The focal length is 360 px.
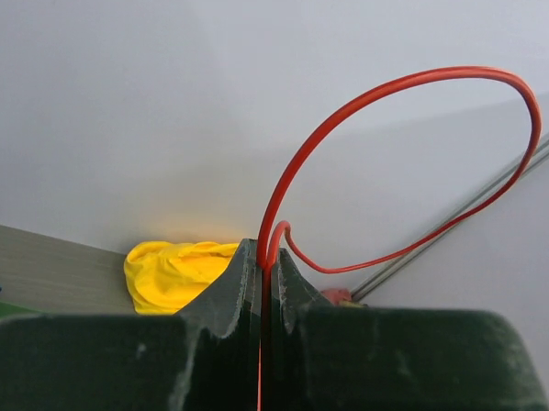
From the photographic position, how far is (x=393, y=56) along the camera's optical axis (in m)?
0.616

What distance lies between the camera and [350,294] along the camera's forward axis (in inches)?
43.39

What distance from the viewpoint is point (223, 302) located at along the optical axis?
0.084 metres

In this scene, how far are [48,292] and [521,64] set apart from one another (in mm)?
994

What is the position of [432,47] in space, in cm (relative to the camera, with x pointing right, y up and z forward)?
(27.1, 27.1, 61.6)

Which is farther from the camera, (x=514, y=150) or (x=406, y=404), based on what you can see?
(x=514, y=150)

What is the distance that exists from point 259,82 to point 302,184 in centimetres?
25.5

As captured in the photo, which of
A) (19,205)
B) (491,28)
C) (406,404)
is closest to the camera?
(406,404)

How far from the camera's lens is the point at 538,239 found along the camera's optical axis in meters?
0.767

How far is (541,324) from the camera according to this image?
0.713 m

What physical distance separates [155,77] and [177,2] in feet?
0.390

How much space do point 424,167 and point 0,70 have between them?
31.52 inches

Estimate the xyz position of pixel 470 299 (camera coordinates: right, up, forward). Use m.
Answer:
(0.461, -0.221, 0.841)

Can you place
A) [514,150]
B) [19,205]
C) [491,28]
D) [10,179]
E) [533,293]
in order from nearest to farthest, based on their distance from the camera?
[491,28], [10,179], [19,205], [533,293], [514,150]

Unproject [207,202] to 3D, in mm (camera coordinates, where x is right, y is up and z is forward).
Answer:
(-144, 7, 773)

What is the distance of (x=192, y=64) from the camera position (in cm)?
57.0

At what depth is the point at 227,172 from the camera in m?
0.728

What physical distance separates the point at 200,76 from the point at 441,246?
73.7 cm

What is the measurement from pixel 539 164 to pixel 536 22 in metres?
0.335

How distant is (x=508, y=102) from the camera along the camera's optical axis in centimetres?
72.1

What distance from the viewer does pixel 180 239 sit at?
2.748 ft

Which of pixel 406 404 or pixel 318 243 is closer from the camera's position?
pixel 406 404
